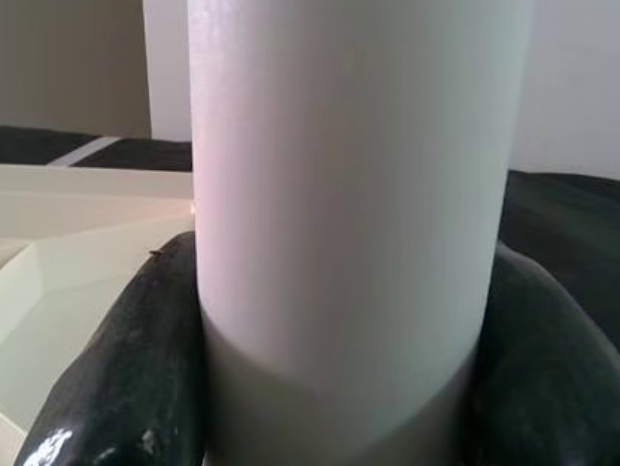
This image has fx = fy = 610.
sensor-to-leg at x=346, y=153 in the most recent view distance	56 mm.
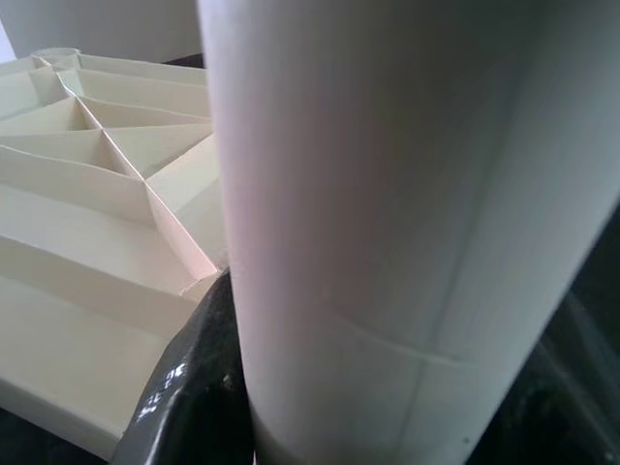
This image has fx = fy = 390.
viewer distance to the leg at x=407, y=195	44 mm.
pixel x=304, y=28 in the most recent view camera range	39 mm.
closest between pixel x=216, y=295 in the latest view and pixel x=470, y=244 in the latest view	Pixel x=470, y=244 in the latest view.
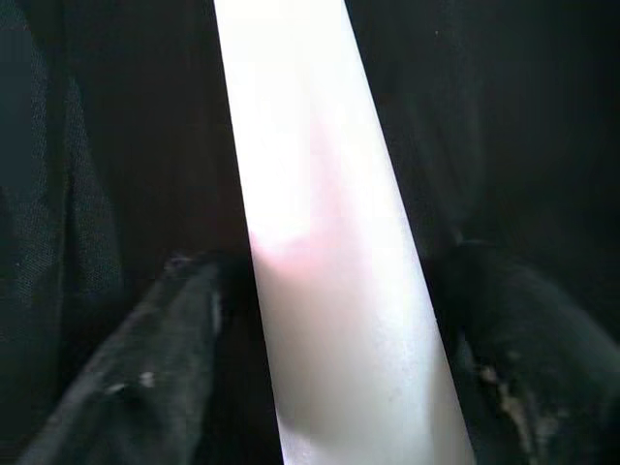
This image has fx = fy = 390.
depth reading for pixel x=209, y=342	69 mm.
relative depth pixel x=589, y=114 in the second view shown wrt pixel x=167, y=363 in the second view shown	-20 mm.
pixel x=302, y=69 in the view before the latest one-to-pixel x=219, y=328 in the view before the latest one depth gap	21 mm.
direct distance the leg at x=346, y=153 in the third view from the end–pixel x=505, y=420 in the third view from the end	31 mm.
